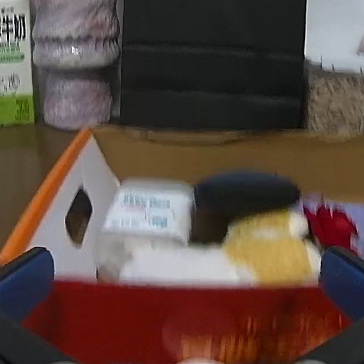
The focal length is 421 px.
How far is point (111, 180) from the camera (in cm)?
40.4
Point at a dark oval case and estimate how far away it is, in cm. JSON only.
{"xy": [248, 189], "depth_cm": 28.5}
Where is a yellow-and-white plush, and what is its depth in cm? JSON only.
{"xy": [248, 254], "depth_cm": 23.3}
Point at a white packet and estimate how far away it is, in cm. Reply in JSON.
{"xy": [148, 214], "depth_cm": 30.0}
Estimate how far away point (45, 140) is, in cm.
58.3
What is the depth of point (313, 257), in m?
0.232
